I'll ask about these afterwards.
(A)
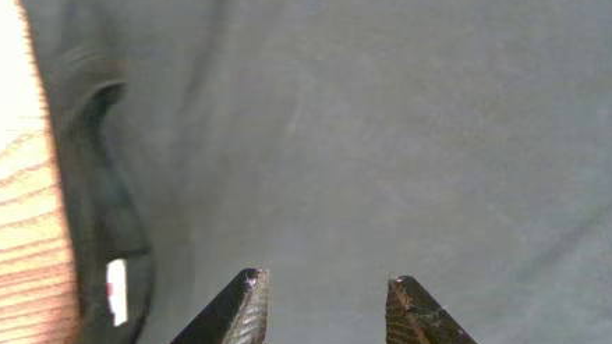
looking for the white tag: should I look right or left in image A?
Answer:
Left.
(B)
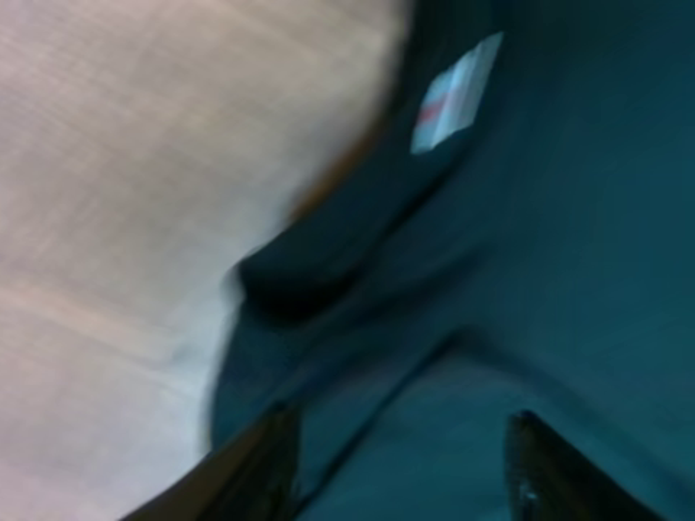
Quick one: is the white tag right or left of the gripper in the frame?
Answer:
Right.
